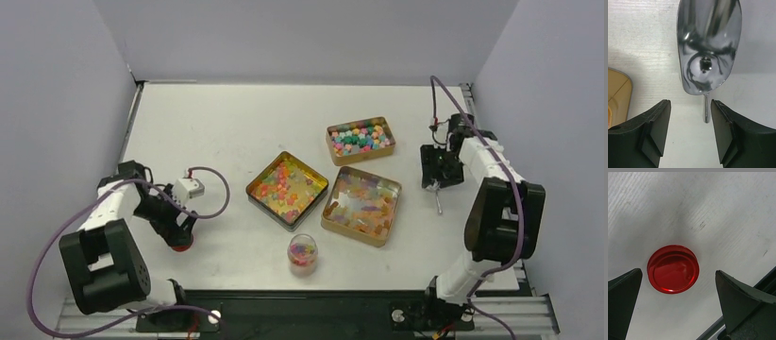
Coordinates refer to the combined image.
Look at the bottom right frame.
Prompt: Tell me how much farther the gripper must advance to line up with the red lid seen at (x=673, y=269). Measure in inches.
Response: 0.4 inches ahead.

